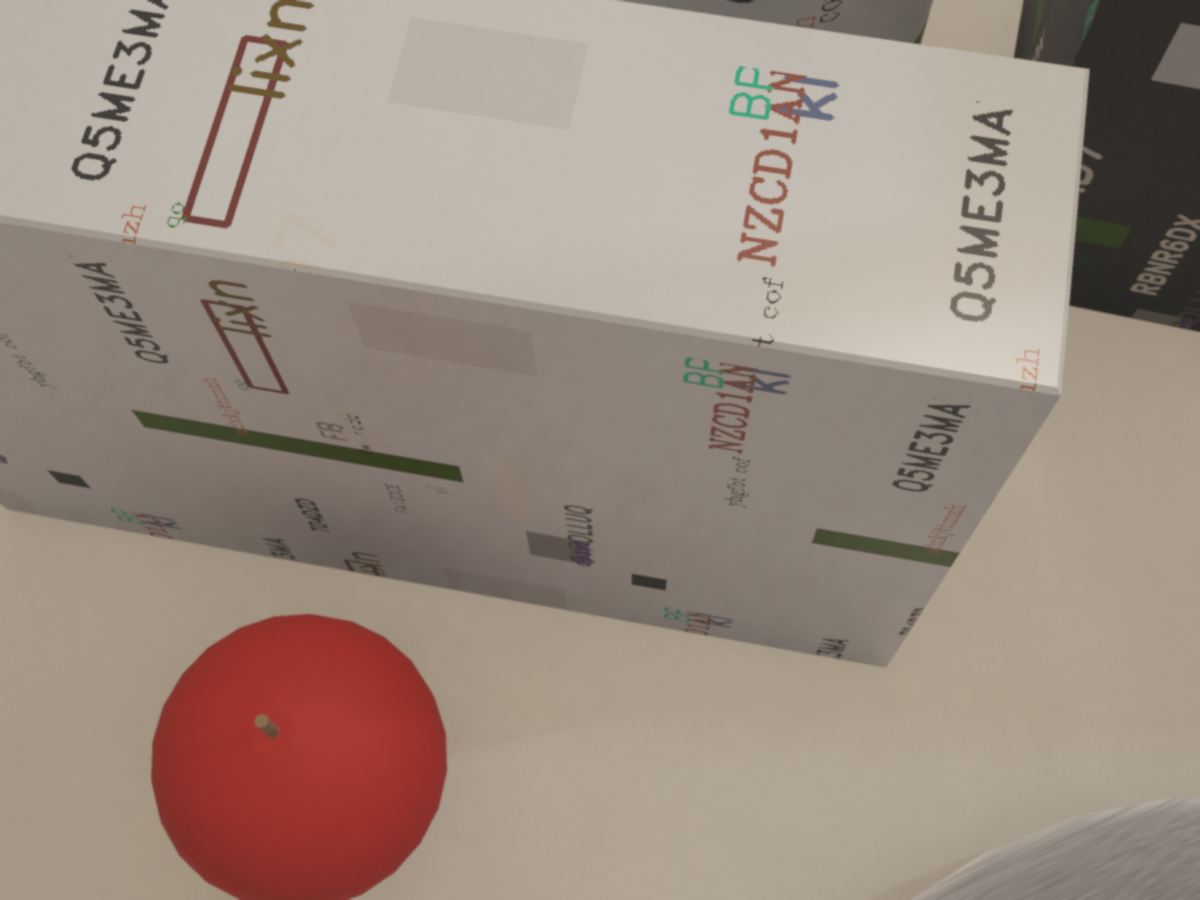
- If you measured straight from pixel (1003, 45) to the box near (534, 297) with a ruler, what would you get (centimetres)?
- 25.0 centimetres
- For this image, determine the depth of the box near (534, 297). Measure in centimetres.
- 21.8 centimetres
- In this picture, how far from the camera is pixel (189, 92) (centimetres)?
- 23.2 centimetres
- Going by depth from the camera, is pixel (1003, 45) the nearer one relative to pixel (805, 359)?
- no
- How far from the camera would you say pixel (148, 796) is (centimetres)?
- 34.7 centimetres
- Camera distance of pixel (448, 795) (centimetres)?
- 34.6 centimetres
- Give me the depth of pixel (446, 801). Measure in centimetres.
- 34.5 centimetres
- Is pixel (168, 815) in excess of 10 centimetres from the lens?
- yes
